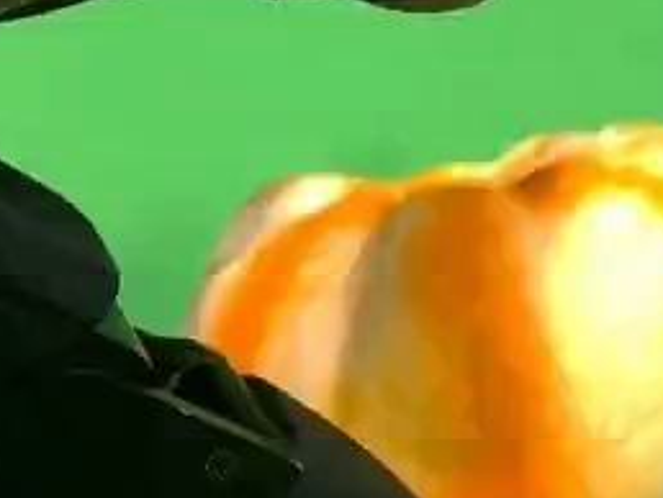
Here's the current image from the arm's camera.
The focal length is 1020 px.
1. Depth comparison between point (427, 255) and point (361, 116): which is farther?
point (361, 116)
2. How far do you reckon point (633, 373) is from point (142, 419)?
6.9 cm
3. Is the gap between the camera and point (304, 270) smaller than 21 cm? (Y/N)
Y
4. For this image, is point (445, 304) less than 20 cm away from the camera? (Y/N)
Y
